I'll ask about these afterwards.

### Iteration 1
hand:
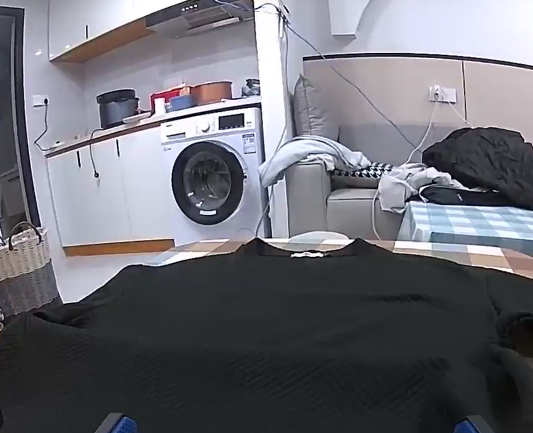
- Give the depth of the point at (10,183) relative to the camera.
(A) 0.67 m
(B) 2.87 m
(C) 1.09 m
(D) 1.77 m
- B

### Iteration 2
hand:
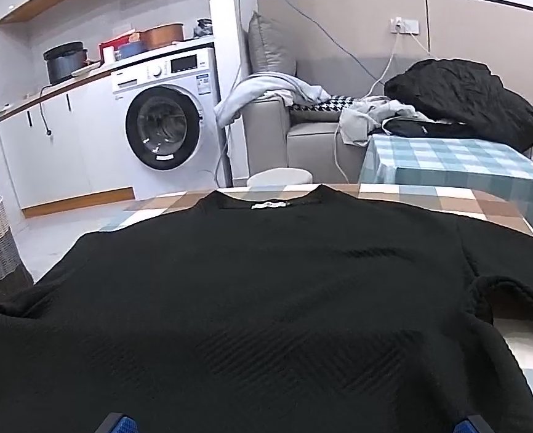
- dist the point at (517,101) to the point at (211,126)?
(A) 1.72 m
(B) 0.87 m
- A
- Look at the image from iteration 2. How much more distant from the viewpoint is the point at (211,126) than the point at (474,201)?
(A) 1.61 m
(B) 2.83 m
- A
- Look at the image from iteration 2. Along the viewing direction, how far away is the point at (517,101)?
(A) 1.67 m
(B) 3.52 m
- A

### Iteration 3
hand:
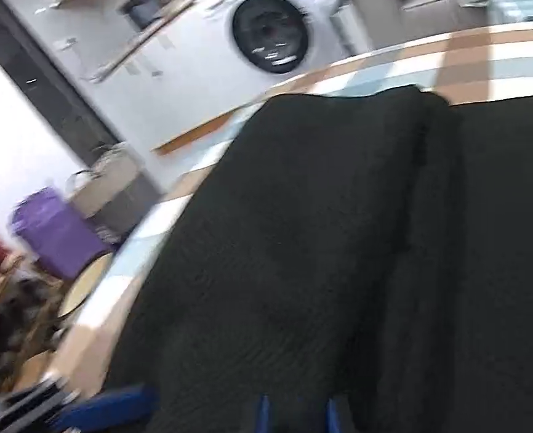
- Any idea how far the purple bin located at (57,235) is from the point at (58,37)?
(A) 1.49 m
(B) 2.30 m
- B
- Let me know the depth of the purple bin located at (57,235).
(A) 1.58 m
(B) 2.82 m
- A
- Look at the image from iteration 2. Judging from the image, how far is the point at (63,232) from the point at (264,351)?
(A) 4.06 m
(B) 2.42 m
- B
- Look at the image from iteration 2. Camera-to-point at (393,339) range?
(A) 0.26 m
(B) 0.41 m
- A
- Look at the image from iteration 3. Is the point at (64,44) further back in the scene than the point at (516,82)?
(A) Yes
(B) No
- A
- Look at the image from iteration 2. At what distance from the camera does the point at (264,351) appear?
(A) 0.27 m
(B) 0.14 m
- A
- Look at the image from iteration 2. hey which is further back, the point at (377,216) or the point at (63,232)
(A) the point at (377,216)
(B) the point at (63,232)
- B
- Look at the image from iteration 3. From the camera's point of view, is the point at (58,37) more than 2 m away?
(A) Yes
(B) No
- A
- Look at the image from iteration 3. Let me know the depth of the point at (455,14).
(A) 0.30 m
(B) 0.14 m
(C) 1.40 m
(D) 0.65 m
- C
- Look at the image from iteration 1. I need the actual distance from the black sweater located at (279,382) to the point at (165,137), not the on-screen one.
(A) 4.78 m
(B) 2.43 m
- B
